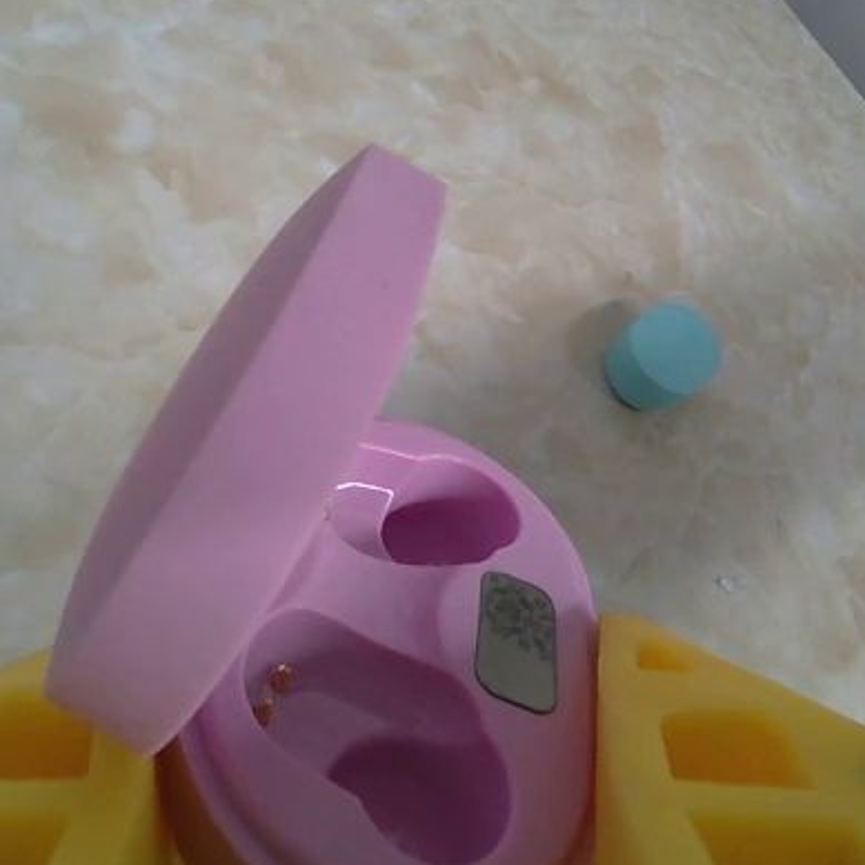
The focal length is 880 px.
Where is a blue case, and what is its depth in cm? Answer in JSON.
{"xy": [659, 354], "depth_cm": 38.6}
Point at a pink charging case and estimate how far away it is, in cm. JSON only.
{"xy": [414, 701], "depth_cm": 8.0}
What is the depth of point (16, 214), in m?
0.31
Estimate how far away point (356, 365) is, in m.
0.06
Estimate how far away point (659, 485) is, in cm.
38.0
